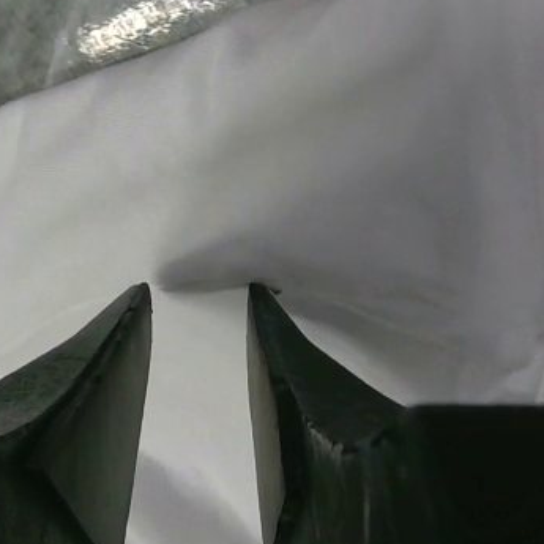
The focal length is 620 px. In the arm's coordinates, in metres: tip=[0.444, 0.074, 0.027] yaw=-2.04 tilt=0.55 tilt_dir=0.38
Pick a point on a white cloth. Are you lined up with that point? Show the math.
White cloth: at (453, 152)
Spot straight below the gripper: (212, 283)
Offset right in the image: about 0.050 m
Offset up in the image: about 0.045 m
Image right, in the arm's axes = (cos(yaw), sin(yaw)) = (cos(-2.04), sin(-2.04)) = (-0.452, -0.892)
Image up, in the arm's axes = (-sin(yaw), cos(yaw)) = (0.892, -0.452)
Move = offset right * image right + offset up * image up = 0.050 * (-0.452, -0.892) + 0.045 * (0.892, -0.452) = (0.018, -0.065) m
Goal = tip + move = (0.444, 0.074) + (0.018, -0.065) = (0.462, 0.009) m
Distance to move = sqrt(0.018^2 + (-0.065)^2) = 0.067 m
Lined up (within 0.02 m)? 0.067 >= 0.02, so no
